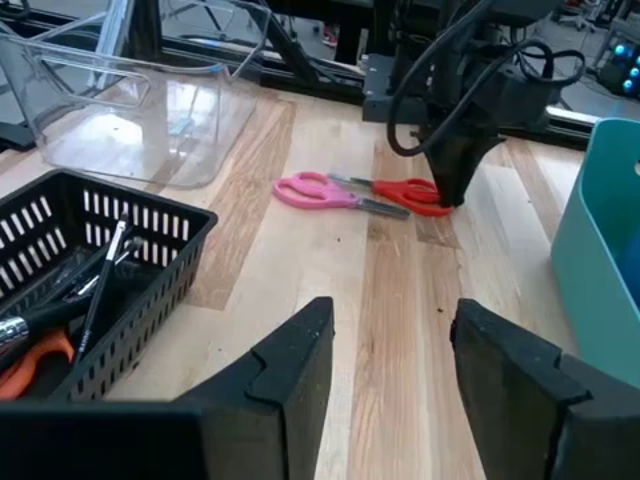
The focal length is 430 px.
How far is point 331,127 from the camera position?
0.53 m

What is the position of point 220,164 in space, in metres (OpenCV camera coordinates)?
(-0.090, -0.069, 0.405)

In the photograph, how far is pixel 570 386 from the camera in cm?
6.0

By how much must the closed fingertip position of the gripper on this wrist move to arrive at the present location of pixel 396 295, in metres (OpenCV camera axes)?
(0.038, 0.022, 0.205)

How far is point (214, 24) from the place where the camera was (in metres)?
0.66

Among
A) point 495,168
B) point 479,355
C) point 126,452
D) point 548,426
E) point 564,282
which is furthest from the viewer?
point 495,168

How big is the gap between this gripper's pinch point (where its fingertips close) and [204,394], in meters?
0.06

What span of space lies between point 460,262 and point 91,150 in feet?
1.04

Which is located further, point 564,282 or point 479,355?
point 564,282

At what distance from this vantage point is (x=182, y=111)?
1.112 ft

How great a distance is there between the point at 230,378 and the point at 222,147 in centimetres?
35.6

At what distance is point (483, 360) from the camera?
8.0cm

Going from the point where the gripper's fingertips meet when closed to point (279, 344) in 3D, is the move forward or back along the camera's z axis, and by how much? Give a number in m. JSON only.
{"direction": "back", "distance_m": 0.030}

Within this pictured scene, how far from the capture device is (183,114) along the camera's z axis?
1.118 ft

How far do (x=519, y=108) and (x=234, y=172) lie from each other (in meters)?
0.25

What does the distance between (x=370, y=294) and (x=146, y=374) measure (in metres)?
0.15

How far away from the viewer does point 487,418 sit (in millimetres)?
80

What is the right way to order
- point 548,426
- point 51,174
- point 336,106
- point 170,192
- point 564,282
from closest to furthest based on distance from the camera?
point 548,426 → point 51,174 → point 564,282 → point 170,192 → point 336,106

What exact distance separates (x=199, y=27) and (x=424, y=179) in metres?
0.44

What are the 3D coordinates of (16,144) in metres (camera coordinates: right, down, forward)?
(-0.260, -0.082, 0.388)

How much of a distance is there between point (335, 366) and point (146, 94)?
9.37 inches

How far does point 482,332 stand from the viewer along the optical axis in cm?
8.1

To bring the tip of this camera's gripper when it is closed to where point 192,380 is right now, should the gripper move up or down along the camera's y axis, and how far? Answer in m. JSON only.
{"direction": "down", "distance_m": 0.058}

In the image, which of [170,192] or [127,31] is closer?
[170,192]

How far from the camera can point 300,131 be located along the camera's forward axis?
504mm

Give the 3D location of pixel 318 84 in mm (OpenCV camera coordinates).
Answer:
(-2, -211, 588)

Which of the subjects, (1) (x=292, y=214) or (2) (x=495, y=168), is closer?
(1) (x=292, y=214)
